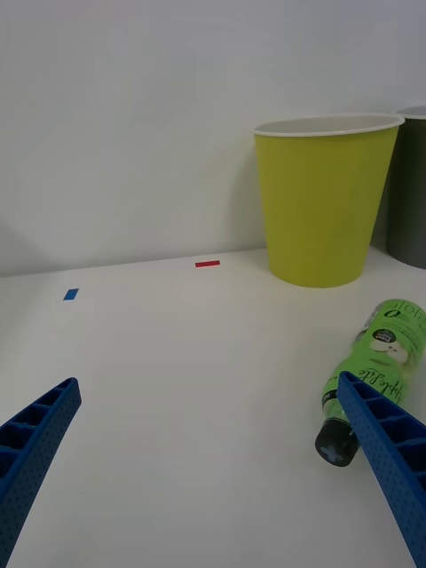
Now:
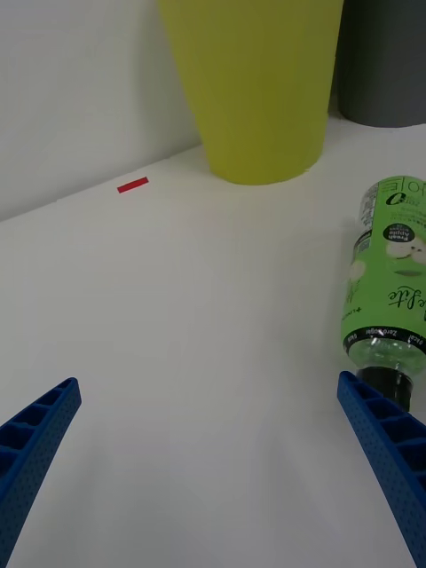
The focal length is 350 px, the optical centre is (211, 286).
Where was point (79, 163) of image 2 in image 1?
[174, 239]
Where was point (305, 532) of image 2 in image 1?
[250, 525]
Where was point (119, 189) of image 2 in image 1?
[196, 264]
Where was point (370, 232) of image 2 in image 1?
[365, 331]
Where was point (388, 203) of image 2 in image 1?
[385, 315]
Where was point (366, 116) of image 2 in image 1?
[405, 257]
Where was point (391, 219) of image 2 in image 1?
[382, 326]
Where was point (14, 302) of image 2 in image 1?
[97, 319]
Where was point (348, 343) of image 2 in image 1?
[323, 400]
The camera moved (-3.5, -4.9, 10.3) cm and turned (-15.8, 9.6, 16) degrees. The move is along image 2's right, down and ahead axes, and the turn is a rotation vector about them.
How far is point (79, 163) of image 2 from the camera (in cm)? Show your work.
Same point in image 1: (174, 239)
Lens distortion: small
Without the rotation = (174, 239) rotated by (15.8, -9.6, -16) degrees = (81, 154)
Parallax in y = 154 - 163 = -9 px, too small to triangulate
Depth ~ 51.3 cm
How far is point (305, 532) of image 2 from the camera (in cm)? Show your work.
Same point in image 1: (250, 525)
Lens distortion: small
Without the rotation = (250, 525) rotated by (15.8, -9.6, -16) degrees = (233, 393)
Parallax in y = 393 - 532 = -139 px
Pixels from centre = 393 - 286 = 107 px
Depth = (focal length * move down - pixels from centre * move ahead) / parallax = (350 * (-4.9) - 107 * 10.3) / (-139) = (-1715 - 1102.1) / (-139) = -2817.1 / (-139) = 20.3 cm
